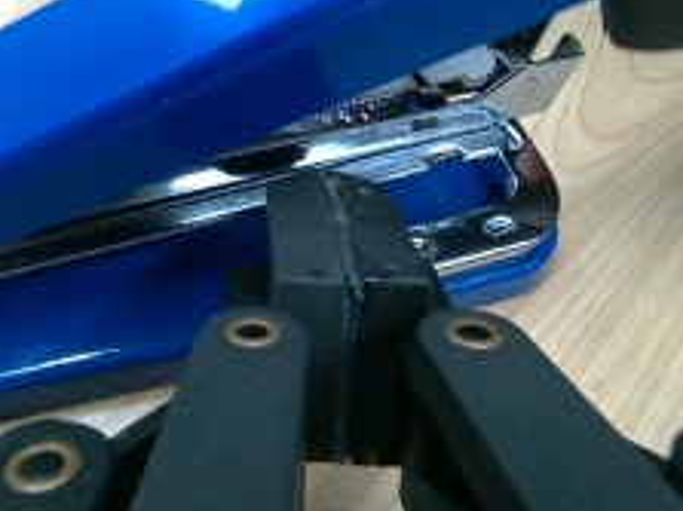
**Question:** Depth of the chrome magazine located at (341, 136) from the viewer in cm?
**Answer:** 10.8

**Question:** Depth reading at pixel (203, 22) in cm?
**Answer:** 7.8

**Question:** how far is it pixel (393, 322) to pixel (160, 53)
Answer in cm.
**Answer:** 4.3

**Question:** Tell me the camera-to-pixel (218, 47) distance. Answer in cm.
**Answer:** 7.6

